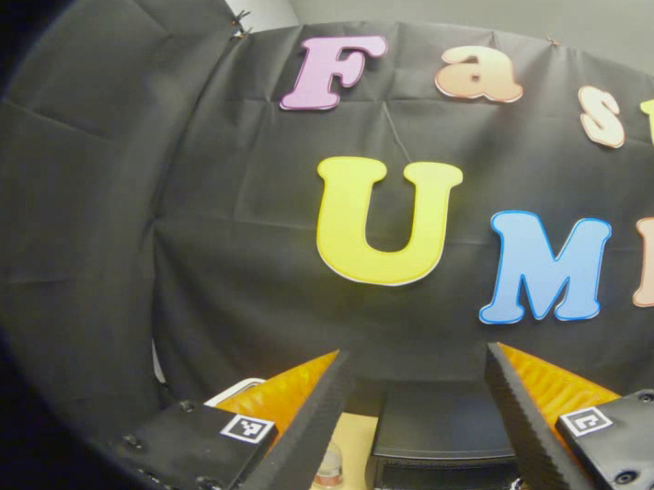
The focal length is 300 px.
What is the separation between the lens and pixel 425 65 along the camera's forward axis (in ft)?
2.263

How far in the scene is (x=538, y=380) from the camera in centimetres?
8.7

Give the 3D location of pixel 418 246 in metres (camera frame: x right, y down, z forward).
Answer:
(0.207, 0.006, 0.649)

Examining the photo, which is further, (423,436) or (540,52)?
(540,52)

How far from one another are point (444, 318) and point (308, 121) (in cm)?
69.8

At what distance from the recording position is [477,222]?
0.635 m

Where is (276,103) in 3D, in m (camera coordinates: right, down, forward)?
(-0.185, -0.484, 0.813)

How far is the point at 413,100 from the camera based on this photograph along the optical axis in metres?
0.691

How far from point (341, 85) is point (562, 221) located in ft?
2.520

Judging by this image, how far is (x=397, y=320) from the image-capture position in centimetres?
66.0

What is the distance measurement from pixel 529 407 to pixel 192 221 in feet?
2.838

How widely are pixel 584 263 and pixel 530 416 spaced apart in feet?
2.461

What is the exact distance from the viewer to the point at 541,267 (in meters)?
0.574

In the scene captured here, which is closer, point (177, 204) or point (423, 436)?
point (423, 436)

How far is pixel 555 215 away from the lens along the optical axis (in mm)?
572

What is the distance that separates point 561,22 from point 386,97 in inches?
74.80

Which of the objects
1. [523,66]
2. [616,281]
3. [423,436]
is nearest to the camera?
[423,436]

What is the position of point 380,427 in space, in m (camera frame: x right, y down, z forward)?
(0.065, 0.371, 0.427)

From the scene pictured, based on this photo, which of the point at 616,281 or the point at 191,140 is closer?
the point at 616,281

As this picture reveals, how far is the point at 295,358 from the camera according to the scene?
0.711 meters

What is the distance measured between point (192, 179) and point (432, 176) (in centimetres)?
68.9

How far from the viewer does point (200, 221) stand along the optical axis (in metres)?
0.788

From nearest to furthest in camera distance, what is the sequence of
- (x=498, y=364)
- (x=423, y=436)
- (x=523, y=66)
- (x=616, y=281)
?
(x=498, y=364), (x=423, y=436), (x=616, y=281), (x=523, y=66)
